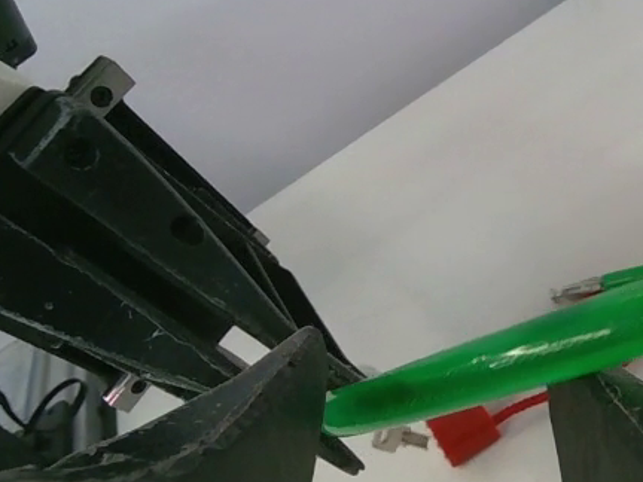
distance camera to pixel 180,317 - 204 millimeters
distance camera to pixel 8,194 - 179 millimeters
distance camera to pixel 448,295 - 435 millimeters
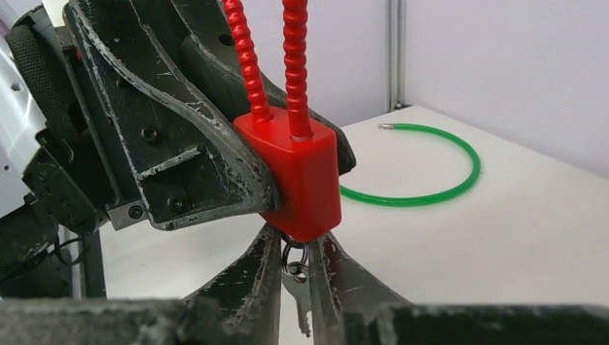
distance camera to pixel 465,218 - 575 millimeters
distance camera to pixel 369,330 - 40 millimeters
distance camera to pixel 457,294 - 454 millimeters
